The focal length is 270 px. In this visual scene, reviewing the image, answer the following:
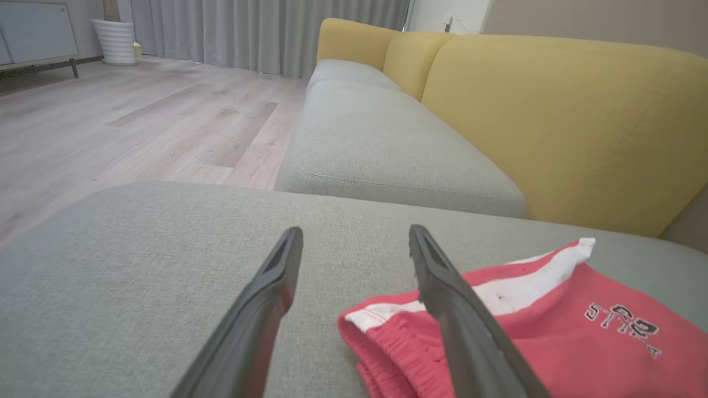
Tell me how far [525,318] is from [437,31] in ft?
8.269

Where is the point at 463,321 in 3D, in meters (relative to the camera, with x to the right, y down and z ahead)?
(0.027, 0.028, 0.066)

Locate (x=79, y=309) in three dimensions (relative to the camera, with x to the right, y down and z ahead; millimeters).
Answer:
(-201, 73, 188)

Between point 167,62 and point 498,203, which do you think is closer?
point 498,203

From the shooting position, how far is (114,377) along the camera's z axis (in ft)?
0.510

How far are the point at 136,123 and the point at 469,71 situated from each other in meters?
1.642

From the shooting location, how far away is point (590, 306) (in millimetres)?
241

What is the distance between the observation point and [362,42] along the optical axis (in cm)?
243.4

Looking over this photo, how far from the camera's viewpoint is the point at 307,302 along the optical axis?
0.220 meters

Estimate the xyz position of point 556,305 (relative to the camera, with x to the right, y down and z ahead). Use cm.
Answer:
(17.4, 8.2, 22.7)

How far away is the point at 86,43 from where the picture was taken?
2.258m

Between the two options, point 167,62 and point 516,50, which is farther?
point 167,62

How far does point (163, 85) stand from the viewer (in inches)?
82.50

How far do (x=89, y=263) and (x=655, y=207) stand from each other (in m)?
0.930

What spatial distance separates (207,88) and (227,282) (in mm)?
2545

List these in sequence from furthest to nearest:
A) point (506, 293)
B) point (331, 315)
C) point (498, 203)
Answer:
point (498, 203)
point (506, 293)
point (331, 315)

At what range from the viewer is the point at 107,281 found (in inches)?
8.34

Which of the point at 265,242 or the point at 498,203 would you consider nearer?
the point at 265,242

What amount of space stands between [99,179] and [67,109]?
2.998 ft

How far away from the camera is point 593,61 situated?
1.836 ft

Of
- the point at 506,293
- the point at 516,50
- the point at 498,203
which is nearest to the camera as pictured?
the point at 506,293

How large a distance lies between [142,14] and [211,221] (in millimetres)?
4083

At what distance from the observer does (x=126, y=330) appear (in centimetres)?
18.0
